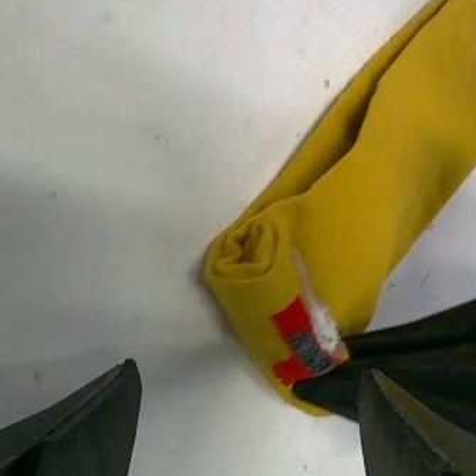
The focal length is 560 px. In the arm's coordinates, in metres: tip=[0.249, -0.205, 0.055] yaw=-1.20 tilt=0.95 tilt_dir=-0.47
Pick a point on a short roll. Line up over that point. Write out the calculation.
Short roll: pixel (252, 260)
Spot straight below the gripper: (150, 336)
Gap right in the picture ≈ 0.027 m
Gap up in the picture ≈ 0.024 m
Picture right, in the arm's axes = (cos(yaw), sin(yaw)) = (cos(-1.20), sin(-1.20)) = (0.362, -0.932)
Picture up, in the arm's axes = (-sin(yaw), cos(yaw)) = (0.932, 0.362)
Move = gap right × picture right + gap up × picture up = 0.027 × (0.362, -0.932) + 0.024 × (0.932, 0.362) = (0.032, -0.016) m
Target = tip + move = (0.249, -0.205) + (0.032, -0.016) = (0.281, -0.221) m
Distance to move = √(0.032² + (-0.016)²) = 0.036 m
Lined up to begin with (within 0.02 m)? 0.036 ≥ 0.02, so no
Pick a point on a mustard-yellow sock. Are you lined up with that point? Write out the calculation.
Mustard-yellow sock: pixel (401, 168)
Spot straight below the gripper: (150, 336)
Gap right in the picture ≈ 0.109 m
Gap up in the picture ≈ 0.050 m
Picture right, in the arm's axes = (cos(yaw), sin(yaw)) = (cos(-1.20), sin(-1.20)) = (0.362, -0.932)
Picture up, in the arm's axes = (-sin(yaw), cos(yaw)) = (0.932, 0.362)
Move = gap right × picture right + gap up × picture up = 0.109 × (0.362, -0.932) + 0.050 × (0.932, 0.362) = (0.086, -0.083) m
Target = tip + move = (0.249, -0.205) + (0.086, -0.083) = (0.335, -0.288) m
Distance to move = √(0.086² + (-0.083)²) = 0.120 m
Lined up (within 0.02 m)? 0.120 ≥ 0.02, so no
